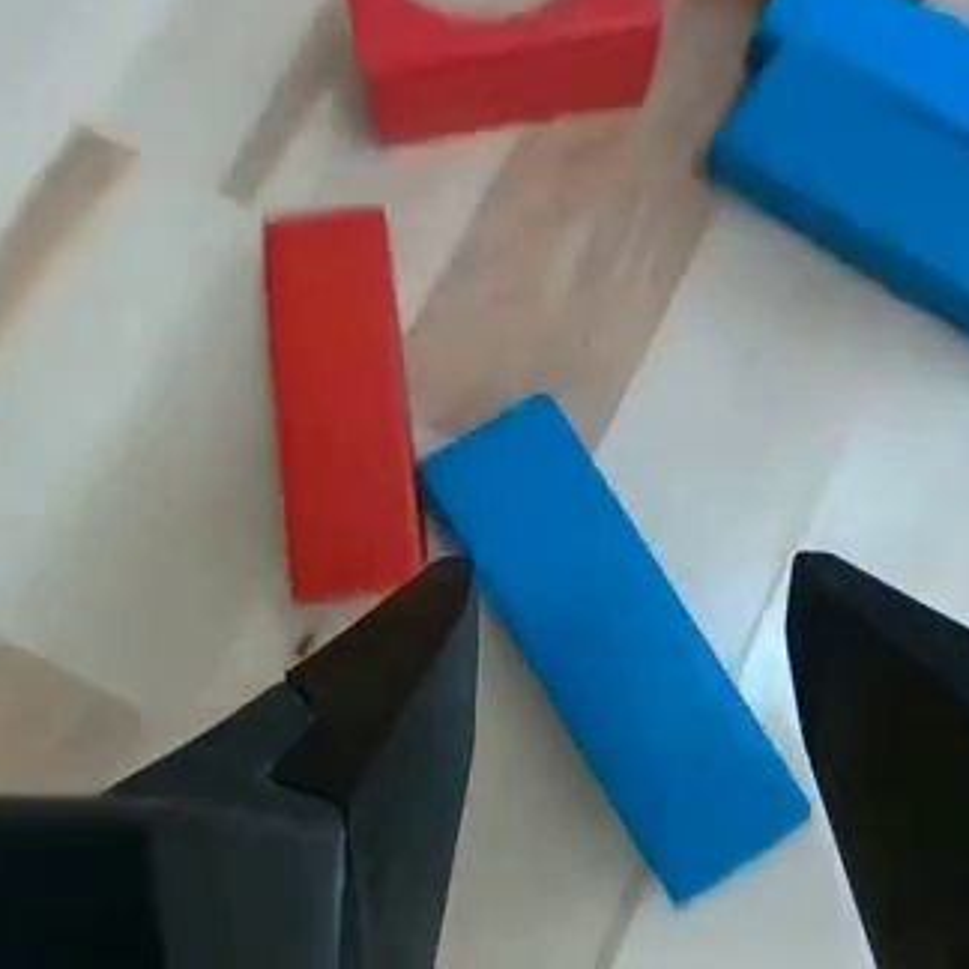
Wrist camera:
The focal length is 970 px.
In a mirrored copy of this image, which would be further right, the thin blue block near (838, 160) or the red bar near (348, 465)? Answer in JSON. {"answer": "the red bar"}
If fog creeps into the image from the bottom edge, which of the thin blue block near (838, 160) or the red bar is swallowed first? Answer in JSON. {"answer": "the red bar"}
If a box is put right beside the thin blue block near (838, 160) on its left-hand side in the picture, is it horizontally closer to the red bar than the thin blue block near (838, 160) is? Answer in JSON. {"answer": "yes"}
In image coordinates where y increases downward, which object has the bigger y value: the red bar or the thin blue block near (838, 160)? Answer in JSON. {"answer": "the red bar"}
